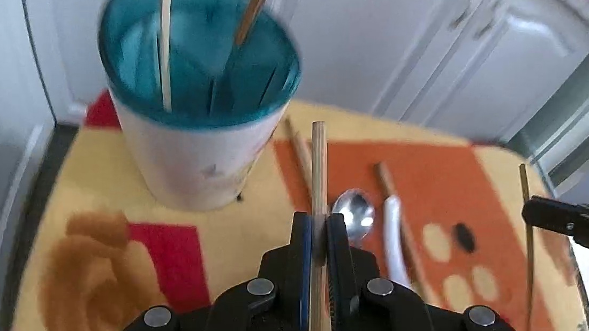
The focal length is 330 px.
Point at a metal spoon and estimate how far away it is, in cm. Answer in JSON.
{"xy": [354, 205], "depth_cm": 26.3}
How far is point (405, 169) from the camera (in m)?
0.338
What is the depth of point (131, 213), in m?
0.218
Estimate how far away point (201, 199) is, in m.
0.216
